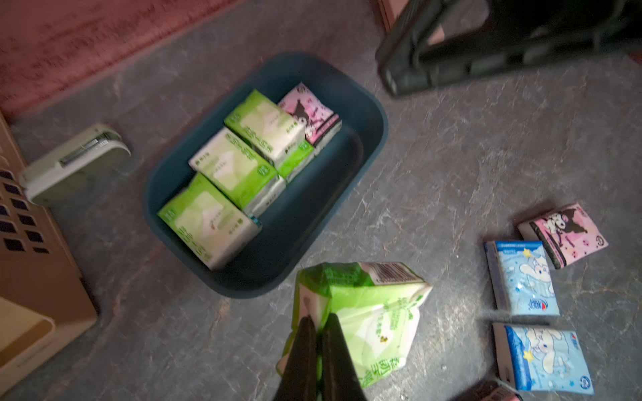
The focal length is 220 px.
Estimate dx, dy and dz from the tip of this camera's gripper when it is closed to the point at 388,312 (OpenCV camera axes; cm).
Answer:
(3.2, -0.1, 0.9)

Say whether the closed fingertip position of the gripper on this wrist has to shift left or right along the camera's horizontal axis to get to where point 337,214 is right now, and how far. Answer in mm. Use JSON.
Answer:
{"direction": "right", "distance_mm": 23}

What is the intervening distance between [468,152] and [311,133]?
0.727 feet

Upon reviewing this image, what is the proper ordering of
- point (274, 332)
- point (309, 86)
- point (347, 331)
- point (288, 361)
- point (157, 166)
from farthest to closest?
point (309, 86), point (274, 332), point (157, 166), point (347, 331), point (288, 361)

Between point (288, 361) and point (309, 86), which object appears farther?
point (309, 86)

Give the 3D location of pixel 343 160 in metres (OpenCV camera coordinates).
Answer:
(0.032, -0.047, 0.297)

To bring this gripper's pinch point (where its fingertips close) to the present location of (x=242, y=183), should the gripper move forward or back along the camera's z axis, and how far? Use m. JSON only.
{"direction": "forward", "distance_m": 0.127}

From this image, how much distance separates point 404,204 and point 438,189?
52mm

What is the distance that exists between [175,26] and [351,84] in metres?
0.326

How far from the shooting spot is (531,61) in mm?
79

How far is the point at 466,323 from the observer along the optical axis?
253 millimetres

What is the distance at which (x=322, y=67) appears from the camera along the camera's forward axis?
0.270 meters

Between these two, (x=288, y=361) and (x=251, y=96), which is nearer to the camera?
(x=288, y=361)

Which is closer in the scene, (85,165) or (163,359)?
(163,359)

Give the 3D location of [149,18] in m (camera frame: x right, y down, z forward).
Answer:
(-0.256, -0.256, 0.341)

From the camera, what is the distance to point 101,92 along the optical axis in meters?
0.312

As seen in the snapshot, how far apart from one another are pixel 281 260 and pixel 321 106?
0.602ft

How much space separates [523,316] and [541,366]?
0.050m

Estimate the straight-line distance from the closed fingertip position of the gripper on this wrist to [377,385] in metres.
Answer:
0.199

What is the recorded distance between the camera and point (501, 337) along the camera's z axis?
0.236m

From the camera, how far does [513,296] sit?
9.40 inches

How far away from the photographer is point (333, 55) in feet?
1.152

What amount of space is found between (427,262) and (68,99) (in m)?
0.514

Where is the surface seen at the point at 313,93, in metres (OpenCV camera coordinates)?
(-0.007, -0.133, 0.304)

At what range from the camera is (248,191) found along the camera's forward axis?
222mm

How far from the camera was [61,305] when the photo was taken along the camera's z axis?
0.207 meters

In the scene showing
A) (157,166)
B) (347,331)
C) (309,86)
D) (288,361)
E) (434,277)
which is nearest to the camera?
(288,361)
